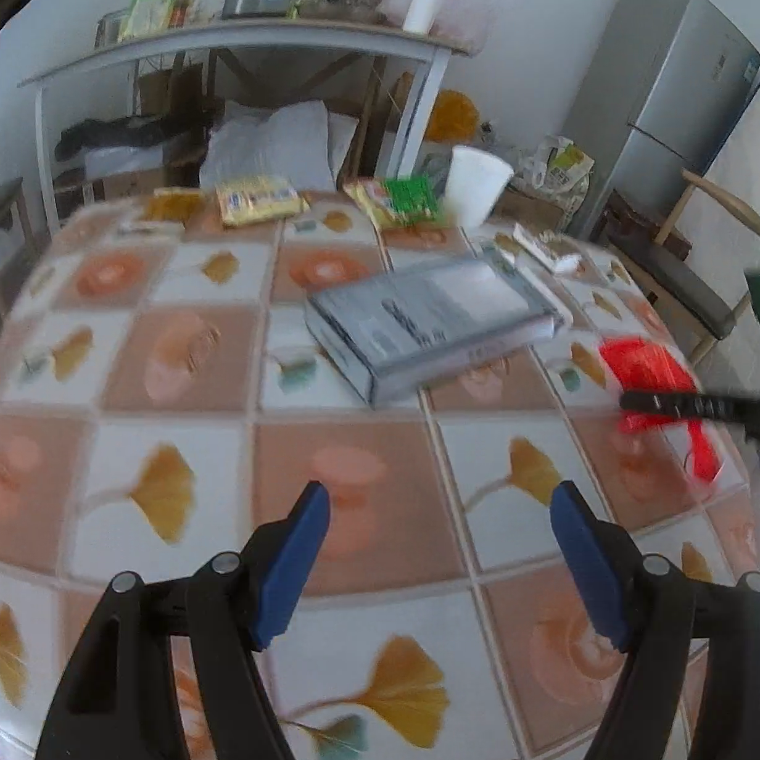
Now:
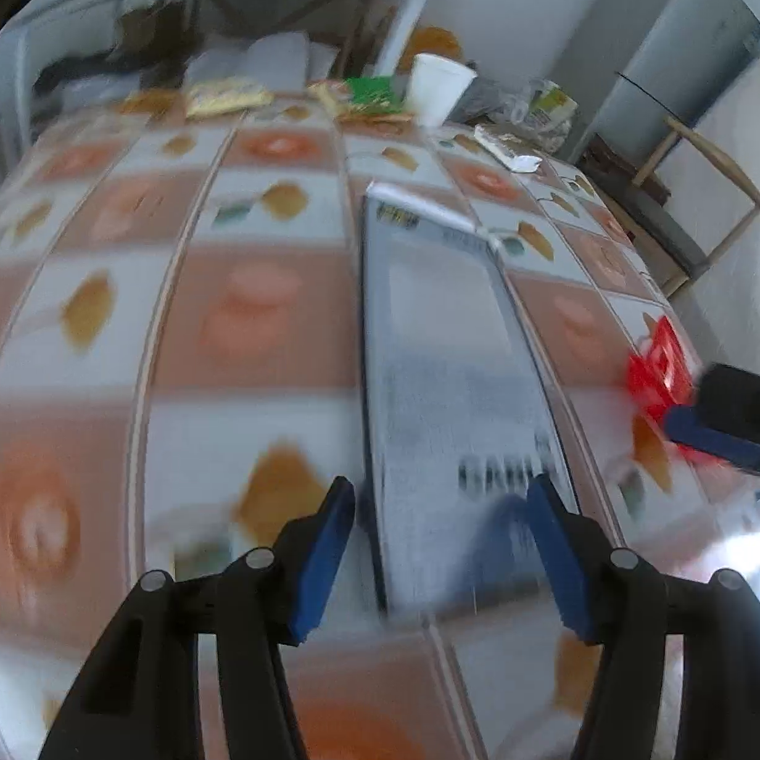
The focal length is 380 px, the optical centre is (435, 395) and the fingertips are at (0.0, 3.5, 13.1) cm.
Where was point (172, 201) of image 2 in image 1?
[228, 350]
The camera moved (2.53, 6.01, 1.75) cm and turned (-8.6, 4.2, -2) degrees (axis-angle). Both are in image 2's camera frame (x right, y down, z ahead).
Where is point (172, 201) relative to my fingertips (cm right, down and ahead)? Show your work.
Match in image 1: (228, 350)
Lens distortion: too large to triangulate
Depth by eye ≈ 17.2 cm
Right of the camera ≈ -16.5 cm
Down from the camera ≈ -12.2 cm
From the fingertips = (right, down, depth) - fingertips = (-16.5, -12.2, 17.2) - (0.0, 3.5, 13.1) = (-16.5, -15.7, 4.1) cm
Between the fingers? no
